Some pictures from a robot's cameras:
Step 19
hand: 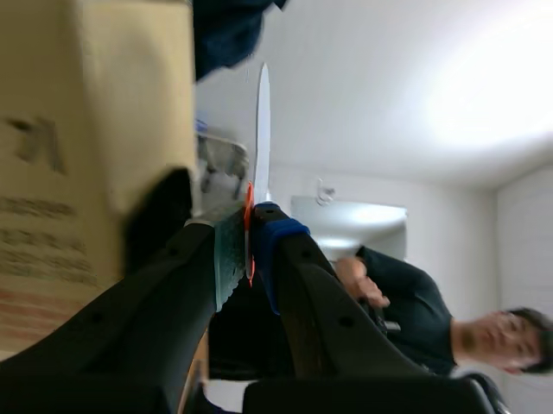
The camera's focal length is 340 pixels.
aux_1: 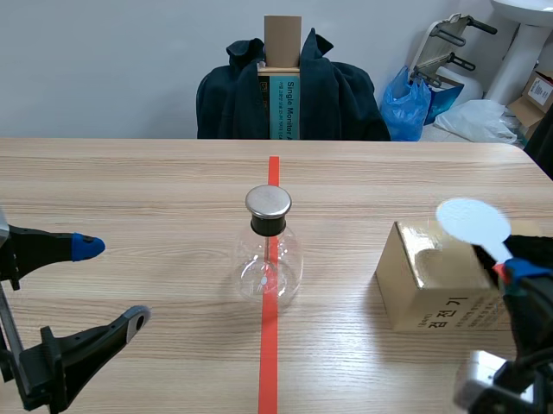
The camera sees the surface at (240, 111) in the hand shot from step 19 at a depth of 6.3 ft.
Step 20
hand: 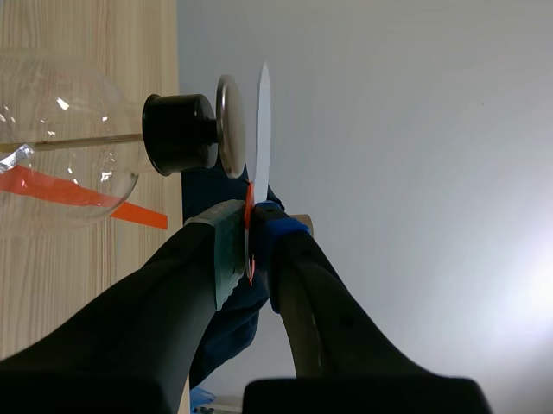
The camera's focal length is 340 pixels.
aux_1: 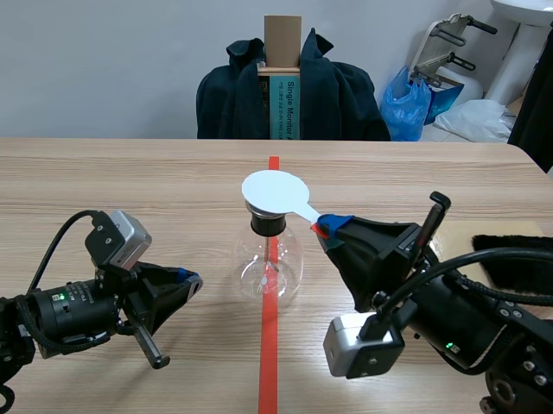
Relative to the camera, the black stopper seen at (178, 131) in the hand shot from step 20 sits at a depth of 0.5 ft.
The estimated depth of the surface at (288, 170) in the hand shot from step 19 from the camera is 8.7 ft.
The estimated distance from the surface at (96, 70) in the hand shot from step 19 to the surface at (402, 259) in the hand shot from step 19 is 8.5 ft.
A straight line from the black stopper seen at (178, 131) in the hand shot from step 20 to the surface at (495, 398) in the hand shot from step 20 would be 8.1 ft long.
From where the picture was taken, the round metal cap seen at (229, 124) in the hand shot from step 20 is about 0.5 ft away.
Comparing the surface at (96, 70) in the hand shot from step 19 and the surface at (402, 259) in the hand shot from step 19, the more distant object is the surface at (402, 259) in the hand shot from step 19.
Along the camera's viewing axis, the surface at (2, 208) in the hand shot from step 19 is 0.5 ft out.
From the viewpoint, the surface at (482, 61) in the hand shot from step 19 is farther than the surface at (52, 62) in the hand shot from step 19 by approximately 3.9 ft.
